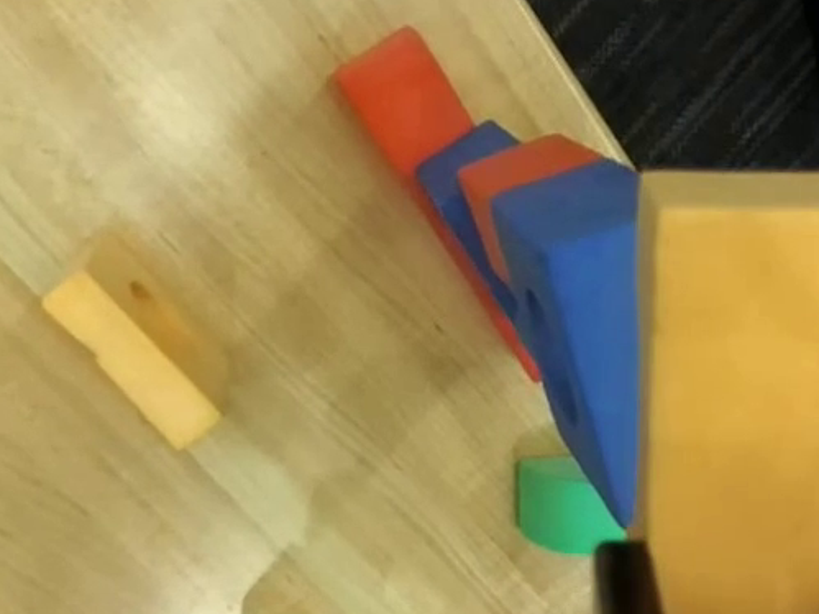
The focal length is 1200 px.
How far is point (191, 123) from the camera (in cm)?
49.3
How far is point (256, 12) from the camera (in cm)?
48.1
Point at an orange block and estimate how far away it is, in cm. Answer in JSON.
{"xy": [401, 96], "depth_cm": 46.8}
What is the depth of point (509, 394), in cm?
56.9
